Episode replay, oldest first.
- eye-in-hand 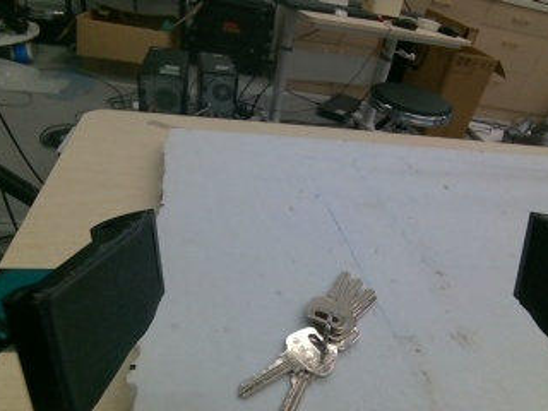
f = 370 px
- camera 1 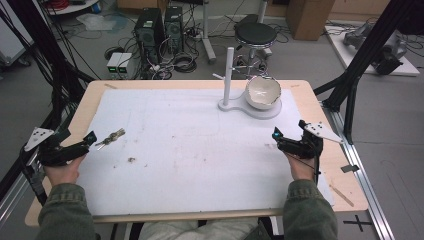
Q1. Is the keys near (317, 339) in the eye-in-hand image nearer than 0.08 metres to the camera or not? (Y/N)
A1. N

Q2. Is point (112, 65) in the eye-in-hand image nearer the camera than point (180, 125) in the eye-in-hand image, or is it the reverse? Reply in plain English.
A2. Comparing point (112, 65) in the eye-in-hand image with point (180, 125) in the eye-in-hand image, the nearer to the camera is point (180, 125) in the eye-in-hand image.

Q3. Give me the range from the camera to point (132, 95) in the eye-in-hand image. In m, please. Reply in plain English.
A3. From where the picture was taken, point (132, 95) in the eye-in-hand image is about 2.087 metres away.

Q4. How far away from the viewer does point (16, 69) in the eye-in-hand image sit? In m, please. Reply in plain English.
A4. The distance from the camera to point (16, 69) in the eye-in-hand image is 2.097 metres.

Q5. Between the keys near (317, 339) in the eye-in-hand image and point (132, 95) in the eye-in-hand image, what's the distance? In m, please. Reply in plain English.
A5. The estimated distance from point (132, 95) in the eye-in-hand image to the keys near (317, 339) in the eye-in-hand image is 2.162 metres.

